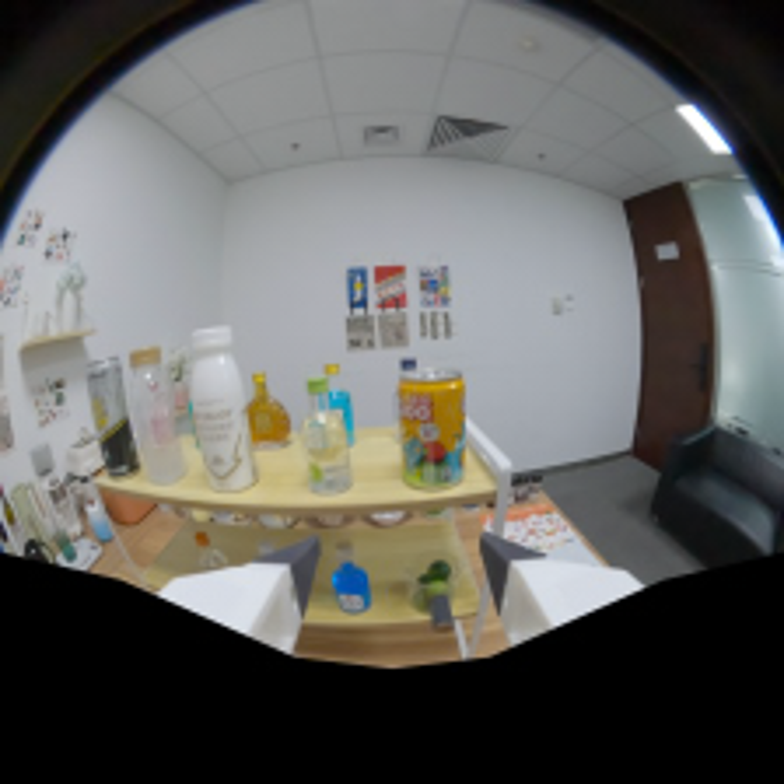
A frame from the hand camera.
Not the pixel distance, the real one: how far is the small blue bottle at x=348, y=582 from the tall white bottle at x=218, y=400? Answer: 8.7in
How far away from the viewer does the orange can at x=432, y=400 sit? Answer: 9.0in
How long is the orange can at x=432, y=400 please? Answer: 3.8in
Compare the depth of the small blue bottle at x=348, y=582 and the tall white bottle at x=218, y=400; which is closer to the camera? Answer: the tall white bottle
